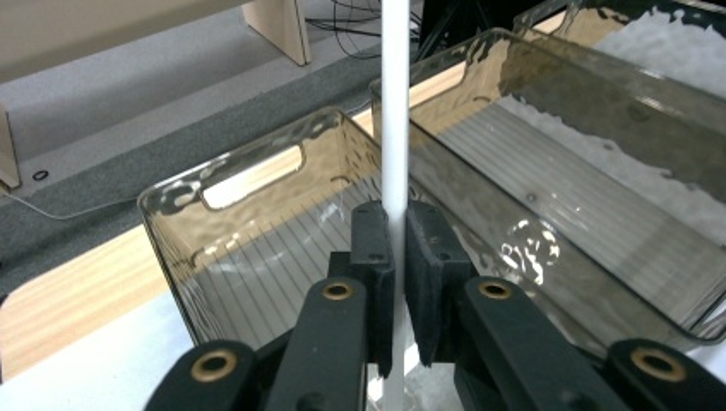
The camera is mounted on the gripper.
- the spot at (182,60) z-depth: 6.0 ft
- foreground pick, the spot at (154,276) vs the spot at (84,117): the spot at (154,276)
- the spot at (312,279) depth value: 0.9 ft
